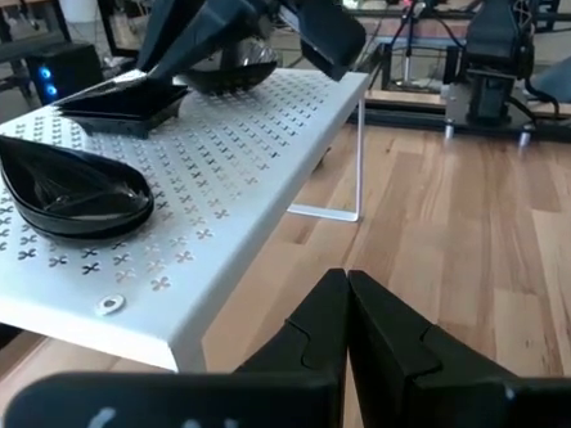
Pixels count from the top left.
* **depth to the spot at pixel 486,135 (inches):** 24.8
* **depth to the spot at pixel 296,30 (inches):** 9.5
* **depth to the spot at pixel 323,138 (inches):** 11.0
